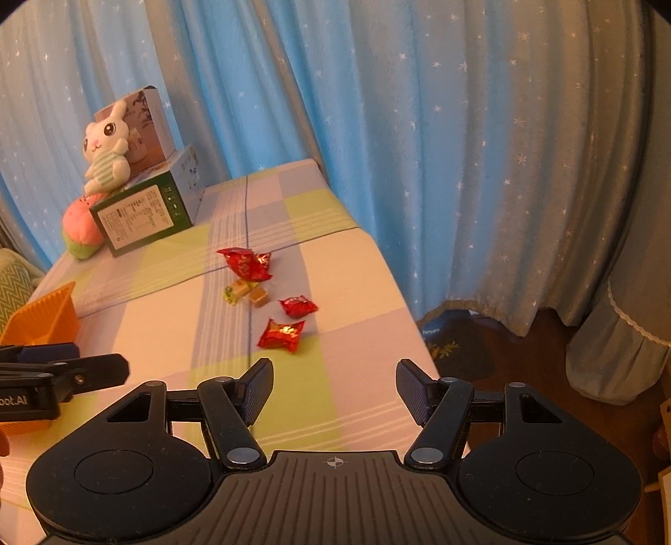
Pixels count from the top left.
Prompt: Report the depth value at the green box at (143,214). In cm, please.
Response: around 52.4 cm

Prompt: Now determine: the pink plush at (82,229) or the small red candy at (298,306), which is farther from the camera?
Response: the pink plush

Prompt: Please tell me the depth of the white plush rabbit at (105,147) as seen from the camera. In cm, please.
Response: around 45.5 cm

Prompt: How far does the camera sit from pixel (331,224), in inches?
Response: around 18.8 in

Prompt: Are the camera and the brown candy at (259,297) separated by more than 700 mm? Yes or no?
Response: no

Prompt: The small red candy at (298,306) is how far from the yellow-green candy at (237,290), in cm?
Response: around 9.7 cm

